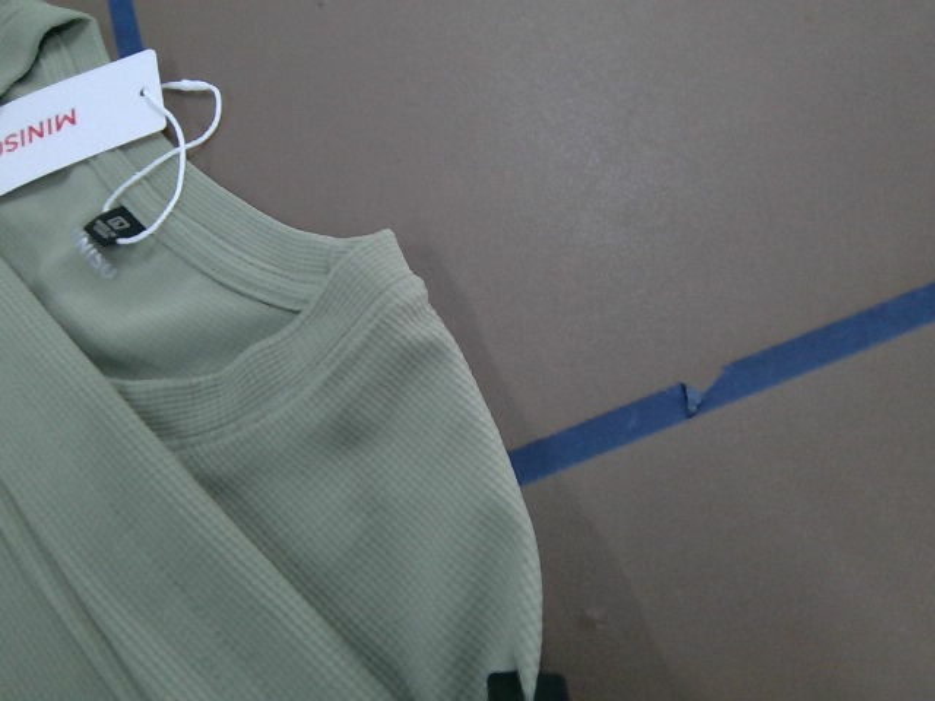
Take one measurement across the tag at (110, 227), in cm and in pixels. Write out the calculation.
Physical span ~ 1.5 cm
Opposite edges: (89, 235), (134, 218)
Span in the image = sqrt((134 - 89)**2 + (235 - 218)**2) = 48 px
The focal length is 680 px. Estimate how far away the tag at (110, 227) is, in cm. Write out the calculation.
Depth = focal length * physical span / span in the image = 680 * 1.5 / 48 = 21.2 cm
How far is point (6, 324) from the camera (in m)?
0.216
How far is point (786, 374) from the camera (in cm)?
17.8
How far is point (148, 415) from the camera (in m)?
0.197
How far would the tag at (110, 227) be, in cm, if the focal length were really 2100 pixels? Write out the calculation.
Depth = focal length * physical span / span in the image = 2100 * 1.5 / 48 = 65.6 cm
